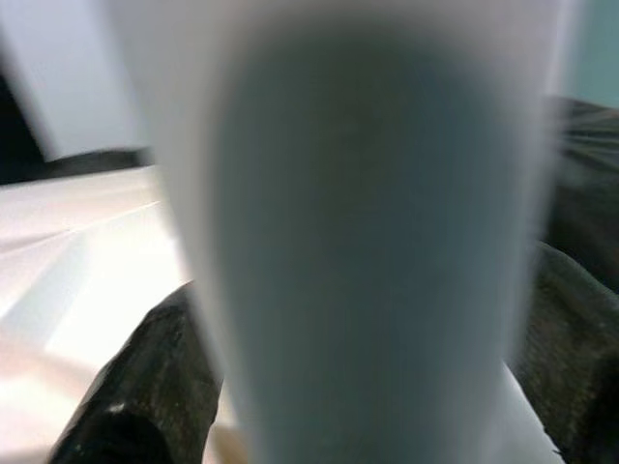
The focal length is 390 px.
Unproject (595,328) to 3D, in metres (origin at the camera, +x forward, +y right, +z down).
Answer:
(0.062, 0.045, 0.016)

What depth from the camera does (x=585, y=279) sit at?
2.93 inches

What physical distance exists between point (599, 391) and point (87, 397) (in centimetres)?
8.4

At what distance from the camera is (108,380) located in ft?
0.212

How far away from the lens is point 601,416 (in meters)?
0.058

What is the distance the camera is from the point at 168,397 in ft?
0.210

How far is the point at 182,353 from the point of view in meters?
0.070

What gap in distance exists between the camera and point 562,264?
0.078m

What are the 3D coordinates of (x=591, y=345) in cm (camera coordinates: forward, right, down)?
(6.1, 4.4, 1.9)

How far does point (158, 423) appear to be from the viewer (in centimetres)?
6.1

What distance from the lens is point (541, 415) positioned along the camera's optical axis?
0.074 meters
